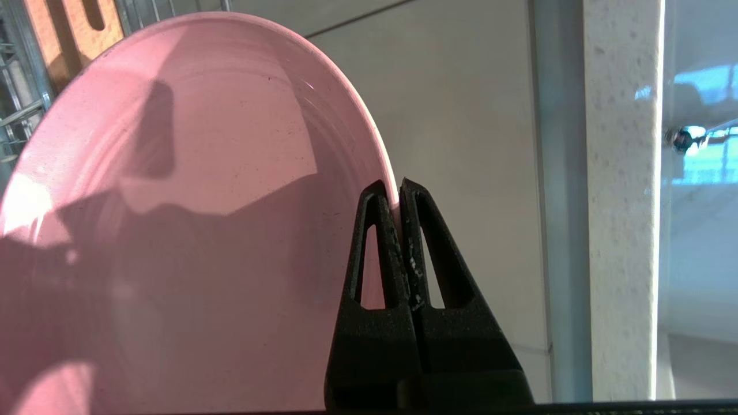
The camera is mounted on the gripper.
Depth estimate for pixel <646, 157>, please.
Somewhere near 24.1 cm.
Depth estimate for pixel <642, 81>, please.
Somewhere near 23.2 cm.
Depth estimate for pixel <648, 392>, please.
Somewhere near 27.4 cm.
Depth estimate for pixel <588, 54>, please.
Somewhere near 23.9 cm.
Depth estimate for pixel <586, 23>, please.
Somewhere near 23.9 cm.
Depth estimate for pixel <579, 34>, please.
Somewhere near 24.6 cm.
